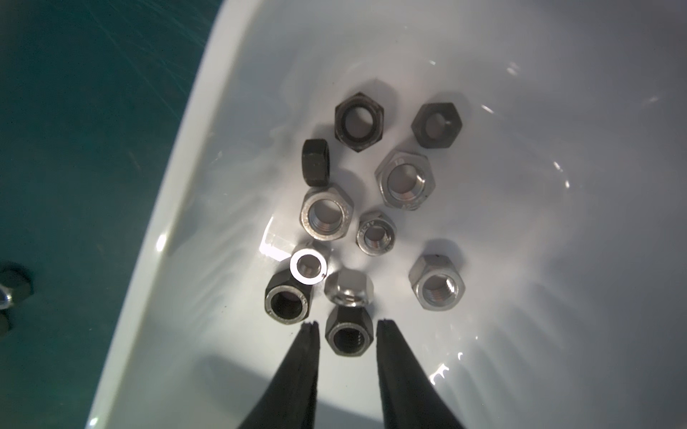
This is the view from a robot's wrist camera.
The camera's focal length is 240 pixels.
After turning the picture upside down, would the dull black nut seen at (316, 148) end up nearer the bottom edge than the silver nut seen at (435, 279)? yes
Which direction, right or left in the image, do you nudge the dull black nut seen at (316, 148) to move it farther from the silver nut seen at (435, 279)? left
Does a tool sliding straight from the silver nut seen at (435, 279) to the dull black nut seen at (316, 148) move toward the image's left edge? yes
